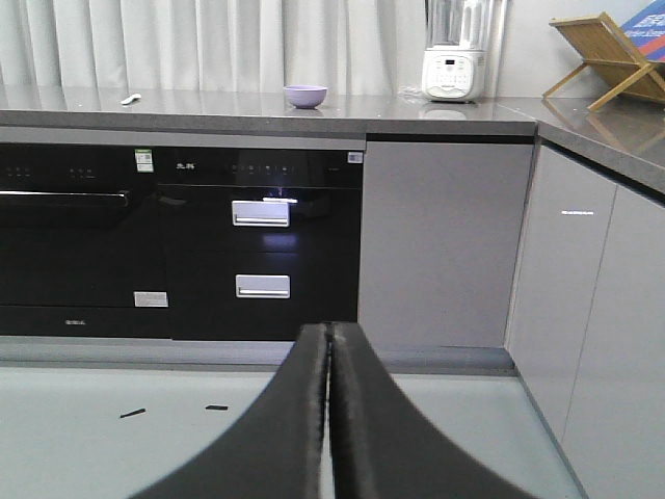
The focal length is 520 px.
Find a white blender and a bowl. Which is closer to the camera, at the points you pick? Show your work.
White blender: at (458, 23), depth: about 173.6 cm
Bowl: at (303, 96), depth: about 148.9 cm
Compare the depths: 148.9 < 173.6
Closer to the camera: bowl
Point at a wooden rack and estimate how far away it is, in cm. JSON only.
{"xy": [604, 46], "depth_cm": 155.3}
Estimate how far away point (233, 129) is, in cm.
139.0
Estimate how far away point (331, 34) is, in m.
1.911
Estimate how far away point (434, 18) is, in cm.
179.1
